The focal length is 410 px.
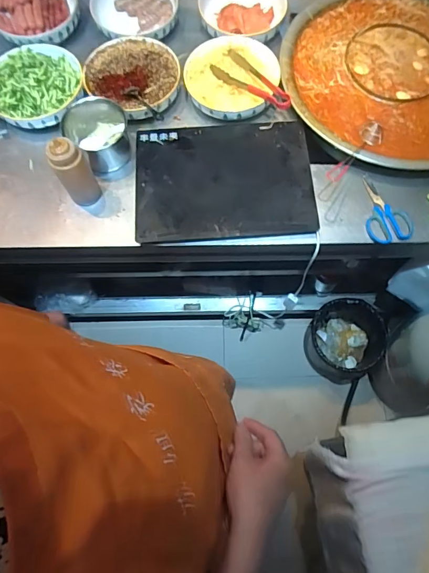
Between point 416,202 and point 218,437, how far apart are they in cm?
73.9

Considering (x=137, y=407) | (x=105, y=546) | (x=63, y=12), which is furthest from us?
(x=63, y=12)

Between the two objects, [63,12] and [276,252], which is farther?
[63,12]

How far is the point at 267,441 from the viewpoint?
514mm

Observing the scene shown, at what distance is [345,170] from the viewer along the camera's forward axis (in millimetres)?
895

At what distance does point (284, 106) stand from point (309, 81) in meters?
0.140

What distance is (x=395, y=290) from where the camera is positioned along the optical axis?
1.184 meters

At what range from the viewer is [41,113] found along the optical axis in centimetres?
99.0

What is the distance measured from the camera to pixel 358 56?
1.003m

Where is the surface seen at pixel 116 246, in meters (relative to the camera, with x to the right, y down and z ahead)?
(-0.211, -0.087, 0.901)

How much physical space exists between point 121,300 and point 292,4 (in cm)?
105.5

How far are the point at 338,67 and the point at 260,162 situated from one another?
1.106ft

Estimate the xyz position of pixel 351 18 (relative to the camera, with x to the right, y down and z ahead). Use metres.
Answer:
(0.365, -0.709, 1.050)

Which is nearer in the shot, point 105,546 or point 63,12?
point 105,546

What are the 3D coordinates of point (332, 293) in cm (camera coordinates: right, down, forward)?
(42.7, 2.5, 143.5)

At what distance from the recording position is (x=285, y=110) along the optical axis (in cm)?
95.1

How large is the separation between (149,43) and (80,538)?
1.068 meters

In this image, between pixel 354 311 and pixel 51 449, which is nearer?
pixel 51 449

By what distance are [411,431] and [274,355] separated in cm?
99.0

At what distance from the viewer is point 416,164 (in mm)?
890

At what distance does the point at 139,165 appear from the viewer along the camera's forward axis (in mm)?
940

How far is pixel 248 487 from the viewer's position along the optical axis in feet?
1.472

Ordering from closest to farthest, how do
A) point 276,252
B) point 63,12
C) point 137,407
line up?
point 137,407 → point 276,252 → point 63,12
